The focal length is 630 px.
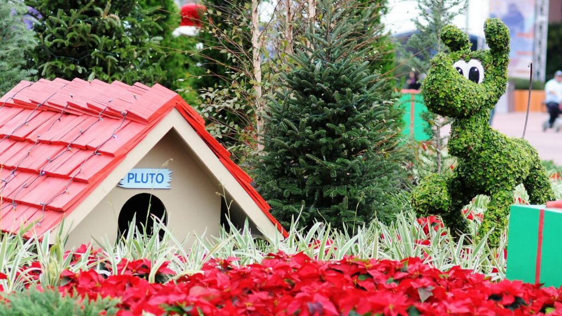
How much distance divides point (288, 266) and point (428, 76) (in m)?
1.69

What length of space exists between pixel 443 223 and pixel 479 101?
1.01m

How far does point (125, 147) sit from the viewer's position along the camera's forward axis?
3408mm

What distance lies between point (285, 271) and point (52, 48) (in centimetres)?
460

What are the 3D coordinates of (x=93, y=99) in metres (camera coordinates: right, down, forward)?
(-1.18, -0.37, 3.97)

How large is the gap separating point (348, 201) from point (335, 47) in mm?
1147

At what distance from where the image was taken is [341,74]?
4523 millimetres

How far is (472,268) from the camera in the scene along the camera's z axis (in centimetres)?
374

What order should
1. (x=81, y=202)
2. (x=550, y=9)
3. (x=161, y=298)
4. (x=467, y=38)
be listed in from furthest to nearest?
1. (x=550, y=9)
2. (x=467, y=38)
3. (x=81, y=202)
4. (x=161, y=298)

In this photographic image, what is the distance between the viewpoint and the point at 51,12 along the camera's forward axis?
656 cm

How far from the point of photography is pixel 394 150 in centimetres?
568

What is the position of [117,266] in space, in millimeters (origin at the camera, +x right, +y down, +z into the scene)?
(-845, 562, 3238)

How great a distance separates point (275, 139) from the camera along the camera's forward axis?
14.8 ft

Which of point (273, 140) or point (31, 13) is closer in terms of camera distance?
point (273, 140)

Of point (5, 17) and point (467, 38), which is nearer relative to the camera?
point (467, 38)

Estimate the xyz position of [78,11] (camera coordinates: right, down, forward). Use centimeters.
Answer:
(-208, -150, 645)

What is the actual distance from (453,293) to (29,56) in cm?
548

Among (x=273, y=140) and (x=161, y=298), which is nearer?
(x=161, y=298)

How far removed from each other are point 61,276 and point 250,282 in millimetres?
905

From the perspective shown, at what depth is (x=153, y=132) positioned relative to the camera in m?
3.53

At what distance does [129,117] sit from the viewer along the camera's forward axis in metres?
3.62

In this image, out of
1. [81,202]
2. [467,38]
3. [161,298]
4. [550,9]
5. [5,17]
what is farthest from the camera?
[550,9]

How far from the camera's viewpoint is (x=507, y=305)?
293 centimetres
